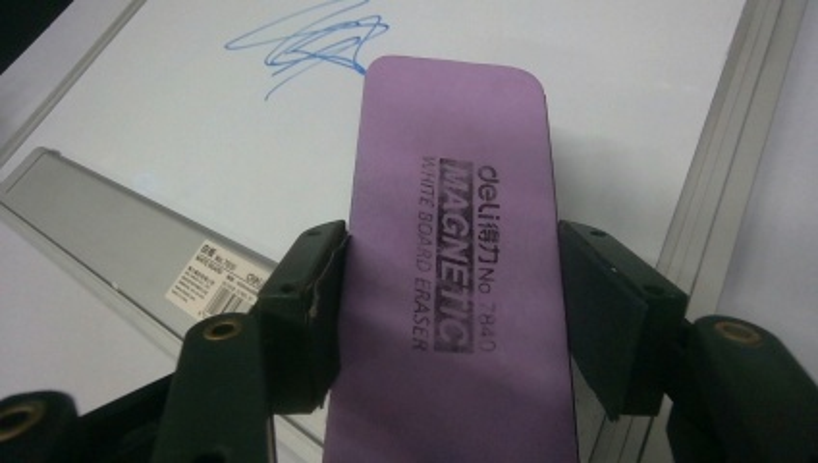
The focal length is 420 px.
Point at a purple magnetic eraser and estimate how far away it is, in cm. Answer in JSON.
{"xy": [452, 386], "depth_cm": 8.2}
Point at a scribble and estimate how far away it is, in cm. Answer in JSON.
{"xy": [319, 35], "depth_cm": 24.5}
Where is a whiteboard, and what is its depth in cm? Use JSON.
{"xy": [220, 130], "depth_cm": 24.0}
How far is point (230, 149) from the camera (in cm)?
22.9
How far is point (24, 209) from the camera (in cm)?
26.8
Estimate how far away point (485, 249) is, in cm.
9.3
